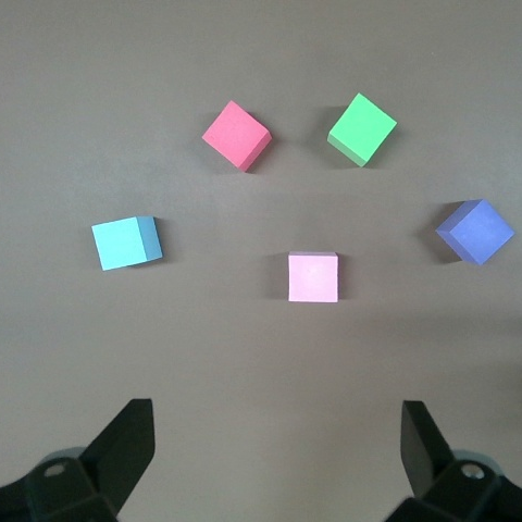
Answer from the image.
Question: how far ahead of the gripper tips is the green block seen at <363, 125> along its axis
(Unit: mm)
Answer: 370

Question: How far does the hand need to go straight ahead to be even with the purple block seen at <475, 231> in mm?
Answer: 376

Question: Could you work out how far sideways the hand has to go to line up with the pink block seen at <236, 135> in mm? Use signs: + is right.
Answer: -73

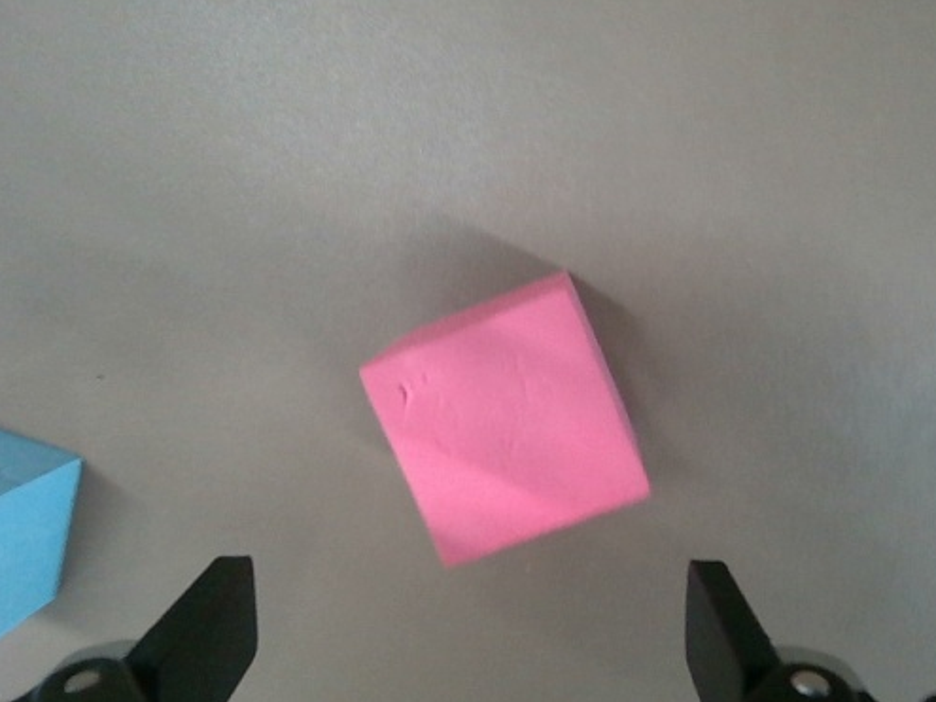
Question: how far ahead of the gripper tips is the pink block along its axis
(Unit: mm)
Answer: 33

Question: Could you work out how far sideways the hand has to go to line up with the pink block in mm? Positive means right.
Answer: 5

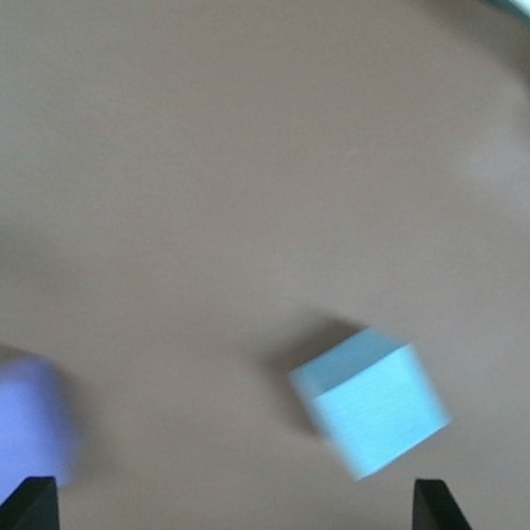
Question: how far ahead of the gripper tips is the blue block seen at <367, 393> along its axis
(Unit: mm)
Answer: 190

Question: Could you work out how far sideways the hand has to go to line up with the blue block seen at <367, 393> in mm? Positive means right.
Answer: 65

